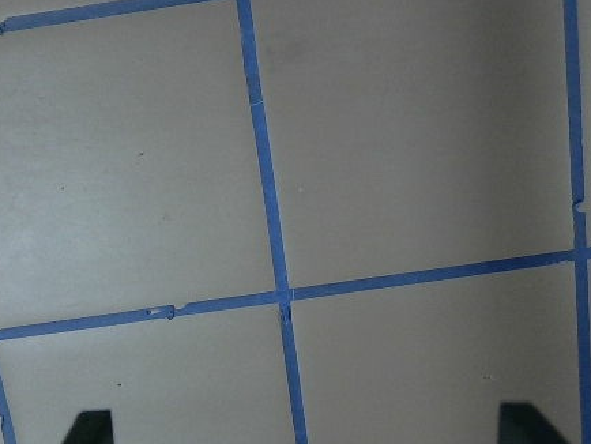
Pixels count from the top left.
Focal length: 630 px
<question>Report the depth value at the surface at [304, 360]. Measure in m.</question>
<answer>Roughly 0.530 meters.</answer>
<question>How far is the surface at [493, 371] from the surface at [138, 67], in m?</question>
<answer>Just about 0.377 meters.</answer>
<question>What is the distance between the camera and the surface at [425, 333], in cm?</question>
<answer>Maybe 53.0 centimeters.</answer>
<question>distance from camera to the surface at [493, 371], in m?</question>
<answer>Estimated at 0.542 meters.</answer>
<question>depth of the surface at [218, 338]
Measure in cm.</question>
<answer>Approximately 52.1 centimeters.</answer>
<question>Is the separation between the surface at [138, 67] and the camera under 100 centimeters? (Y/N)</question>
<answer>Y</answer>
